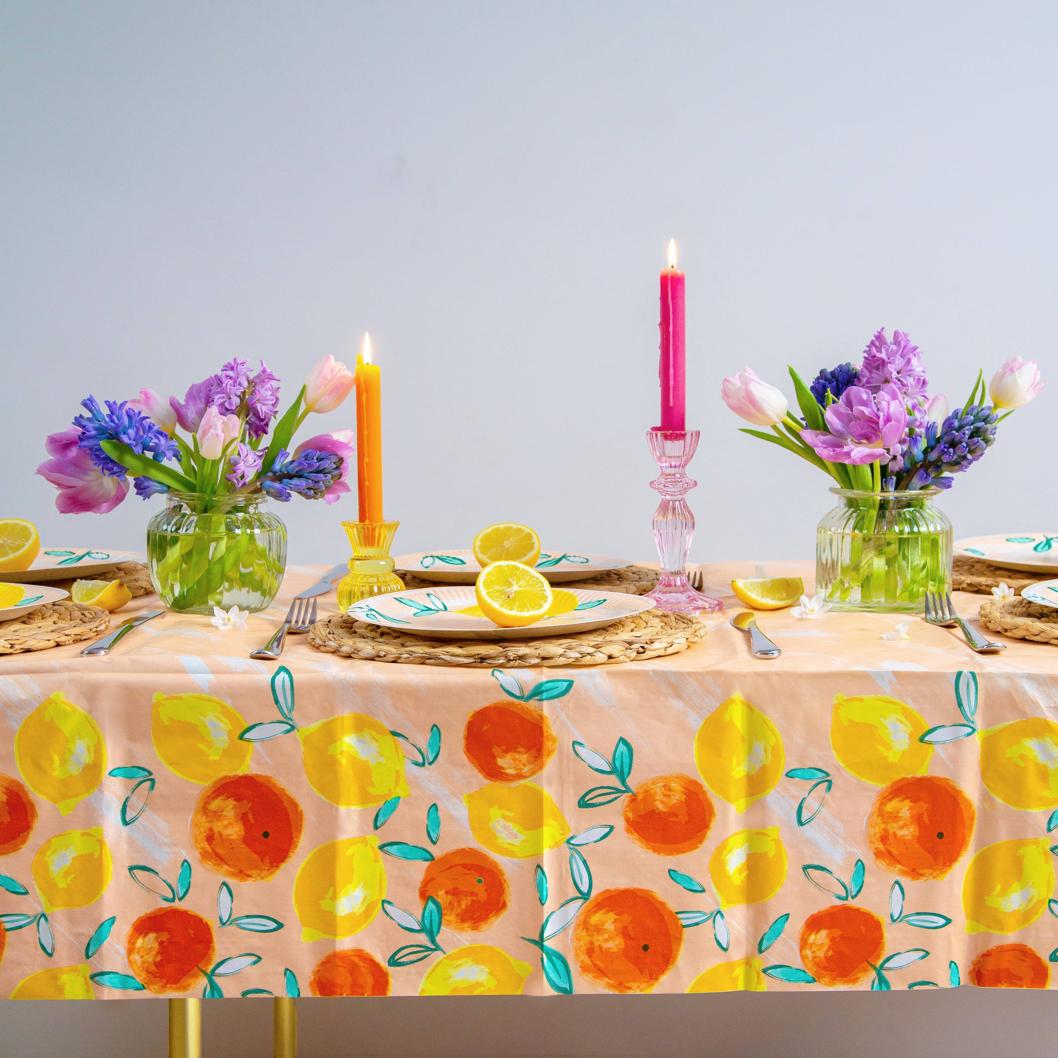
How far back from the lens is the pink taper candle at pixel <673, 345>?
Answer:
The pink taper candle at pixel <673, 345> appears at a camera distance of 52 inches.
How far is the flower bouquet at pixel <881, 463> from where the picture was taken?
Answer:
From the viewpoint of this photo, the flower bouquet at pixel <881, 463> is 53 inches away.
From the camera, how far is the woven rattan placemat at pixel <512, 651>?
Answer:
Relative to the camera, the woven rattan placemat at pixel <512, 651> sits at a depth of 46 inches.
How distant is the flower bouquet at pixel <881, 463> from the pink taper candle at pixel <673, 345>?
Answer:
A string stretched from the pink taper candle at pixel <673, 345> to the flower bouquet at pixel <881, 463> would measure 9 inches.
Could you estimate how far the white plate with lemon print at pixel <476, 625> is from the camera?
Answer:
The white plate with lemon print at pixel <476, 625> sits 48 inches from the camera.
Let me know the depth of the pink glass candlestick holder at pixel <676, 523>.
Answer:
The image puts the pink glass candlestick holder at pixel <676, 523> at a depth of 54 inches.
distance camera the orange taper candle at pixel <369, 436>
Answer:
The estimated depth of the orange taper candle at pixel <369, 436> from the camera is 52 inches.
Can you tell how far pixel <173, 693> is from the camera?
Answer:
From where the picture was taken, pixel <173, 693> is about 45 inches away.
